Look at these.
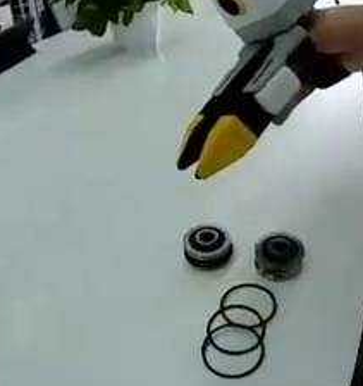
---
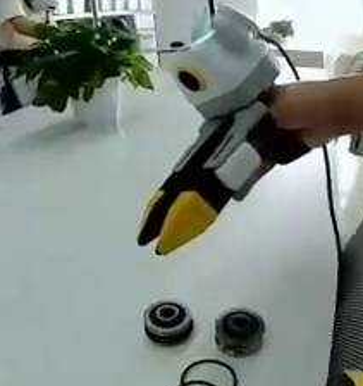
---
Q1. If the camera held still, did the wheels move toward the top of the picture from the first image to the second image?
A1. no

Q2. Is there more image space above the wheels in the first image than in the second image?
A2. no

